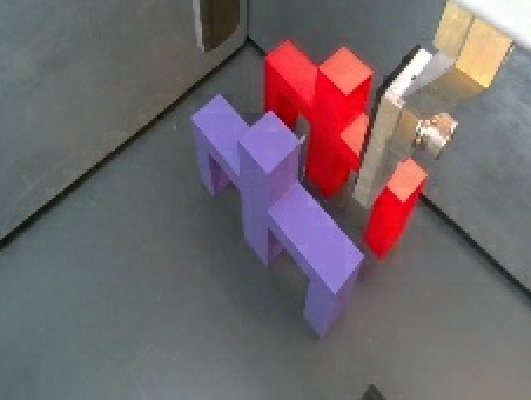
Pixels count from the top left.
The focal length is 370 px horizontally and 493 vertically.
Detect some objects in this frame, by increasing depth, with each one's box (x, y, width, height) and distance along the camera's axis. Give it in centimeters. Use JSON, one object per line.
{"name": "purple plastic block", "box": [193, 96, 171, 240], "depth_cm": 23.7}
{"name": "red plastic block", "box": [364, 158, 64, 101], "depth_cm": 27.7}
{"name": "red plastic block", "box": [266, 40, 108, 155], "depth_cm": 27.9}

